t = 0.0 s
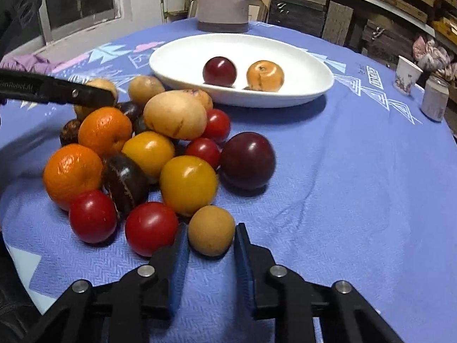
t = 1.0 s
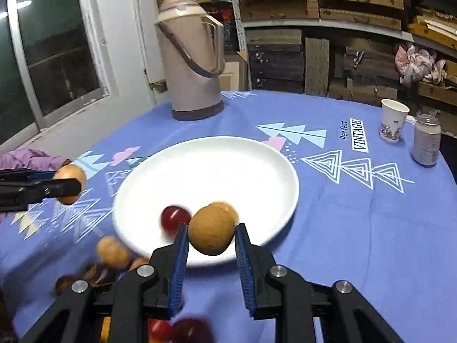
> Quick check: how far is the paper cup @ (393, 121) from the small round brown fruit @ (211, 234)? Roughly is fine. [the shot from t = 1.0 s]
Measured in 3D, the distance from the paper cup @ (393, 121) to the small round brown fruit @ (211, 234) is 47 cm.
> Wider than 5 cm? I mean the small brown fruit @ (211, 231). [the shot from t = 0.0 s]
no
